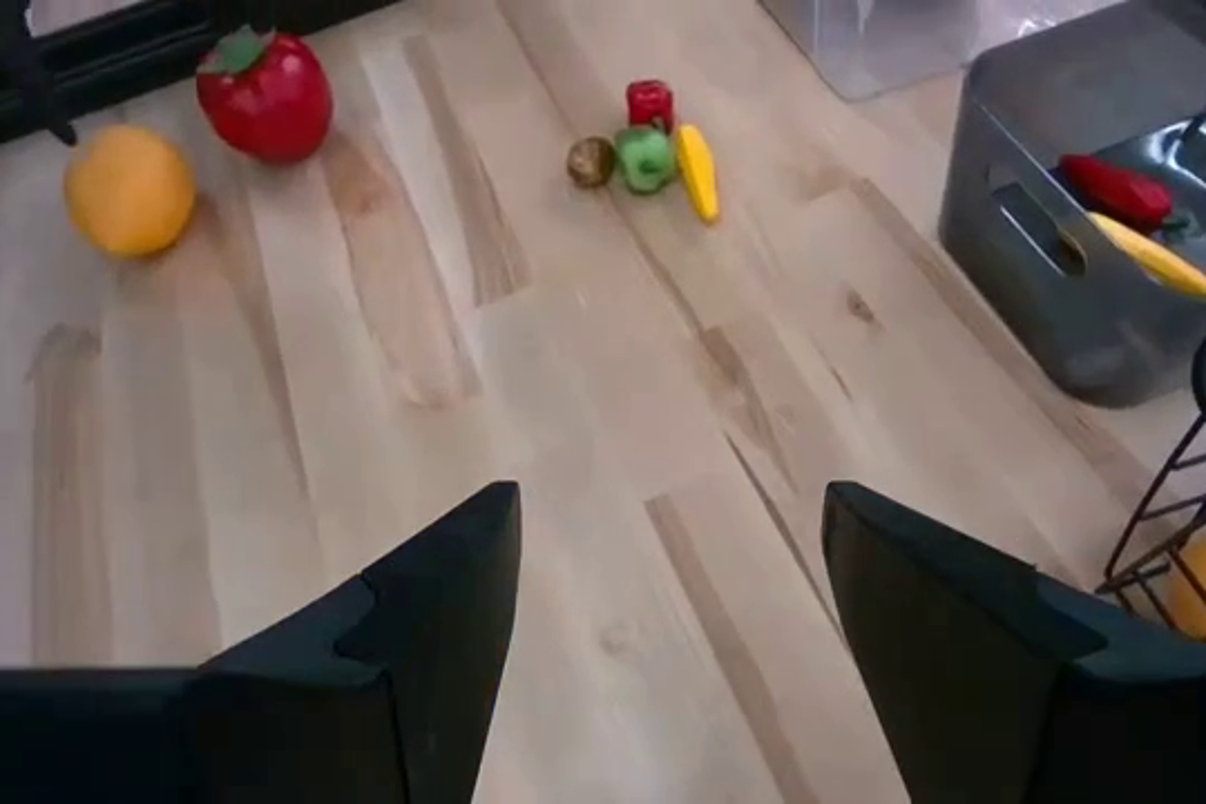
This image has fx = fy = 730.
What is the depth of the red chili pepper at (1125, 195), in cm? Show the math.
Physical size: about 5.3 cm
Opposite edges: (1059, 162), (1167, 216)
Size in pixels = sqrt((1167 - 1059)^2 + (216 - 162)^2) = 121 px
Depth = focal length * physical size / size in pixels = 730 * 5.3 / 121 = 32.0 cm
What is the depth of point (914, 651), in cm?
8.2
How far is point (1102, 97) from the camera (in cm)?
32.8
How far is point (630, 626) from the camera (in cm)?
27.4
